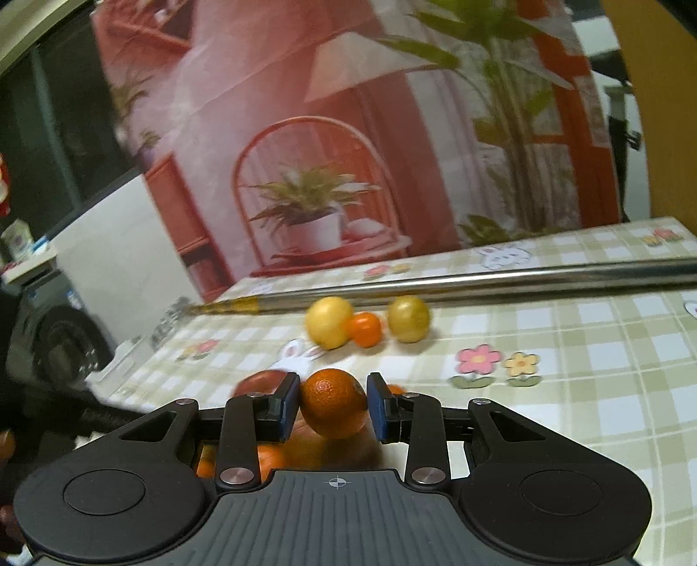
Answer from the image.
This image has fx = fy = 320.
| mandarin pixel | (334, 407) |
